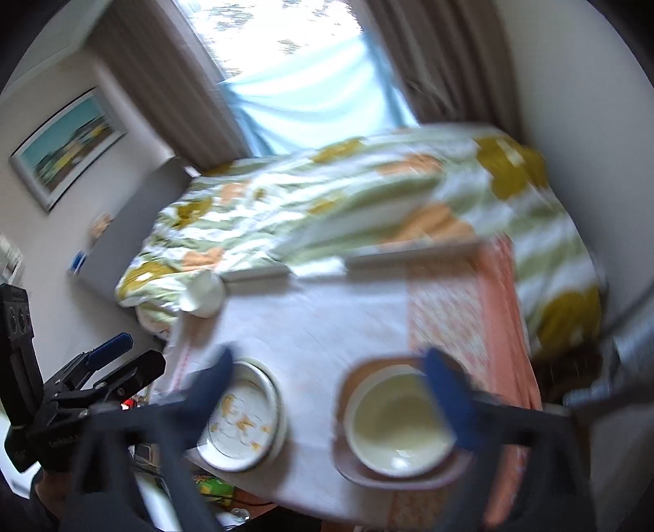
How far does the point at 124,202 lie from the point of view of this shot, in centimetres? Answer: 112.7
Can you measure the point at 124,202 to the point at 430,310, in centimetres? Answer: 170.2
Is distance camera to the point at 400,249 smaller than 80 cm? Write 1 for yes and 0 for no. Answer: 1
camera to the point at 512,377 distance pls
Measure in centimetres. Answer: 23.3
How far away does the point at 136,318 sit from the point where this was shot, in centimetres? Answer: 111.7
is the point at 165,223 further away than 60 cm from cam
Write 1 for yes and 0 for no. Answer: 1
